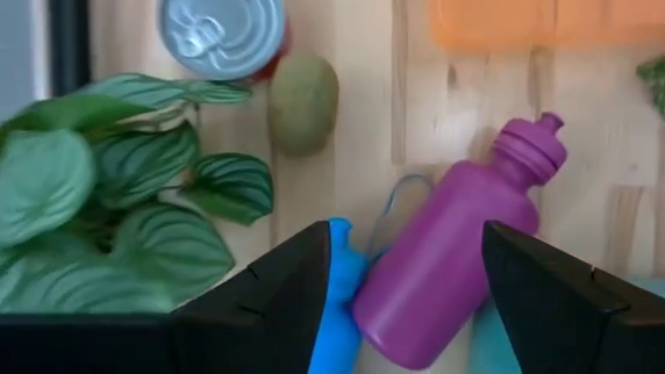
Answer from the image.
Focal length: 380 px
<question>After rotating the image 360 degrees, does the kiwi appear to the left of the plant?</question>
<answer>no</answer>
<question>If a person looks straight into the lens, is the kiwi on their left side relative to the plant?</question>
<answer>yes</answer>
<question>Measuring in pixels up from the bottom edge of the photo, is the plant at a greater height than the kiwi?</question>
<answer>no</answer>
